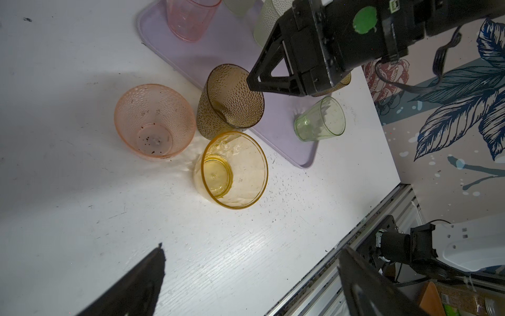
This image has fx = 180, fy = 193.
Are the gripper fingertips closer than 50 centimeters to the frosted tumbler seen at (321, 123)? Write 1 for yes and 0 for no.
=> 1
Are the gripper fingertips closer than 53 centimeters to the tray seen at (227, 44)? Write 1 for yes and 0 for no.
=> 1
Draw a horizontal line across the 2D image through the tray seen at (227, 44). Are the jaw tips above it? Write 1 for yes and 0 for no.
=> 0
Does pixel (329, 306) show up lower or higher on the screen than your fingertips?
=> lower
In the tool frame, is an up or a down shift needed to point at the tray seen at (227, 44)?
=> up
